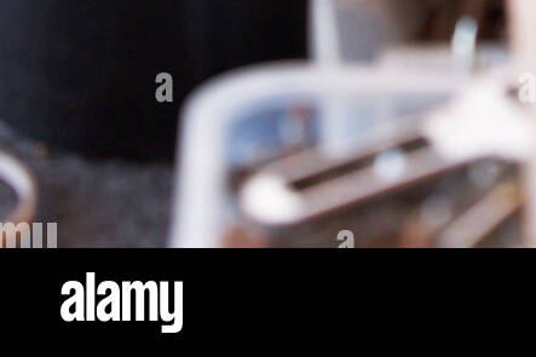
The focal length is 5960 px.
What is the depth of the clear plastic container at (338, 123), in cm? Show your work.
Edge pixels: (175, 248), (491, 54)
Real size ≈ 7.3 cm
Size in the image = √((491 - 175)² + (248 - 54)²) = 371 px
Distance = focal length × real size / size in the image = 5960 × 7.3 / 371 = 117.3 cm
